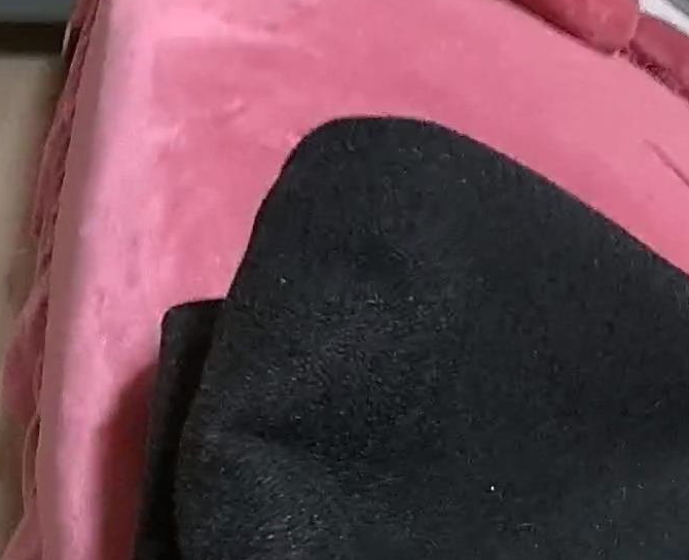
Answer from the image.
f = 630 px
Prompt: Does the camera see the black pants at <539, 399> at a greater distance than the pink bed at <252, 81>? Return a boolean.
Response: False

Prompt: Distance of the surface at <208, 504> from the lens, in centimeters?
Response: Approximately 9.8 centimeters

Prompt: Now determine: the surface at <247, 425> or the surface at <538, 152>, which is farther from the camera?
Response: The surface at <538, 152>

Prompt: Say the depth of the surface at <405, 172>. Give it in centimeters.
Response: Approximately 15.0 centimeters

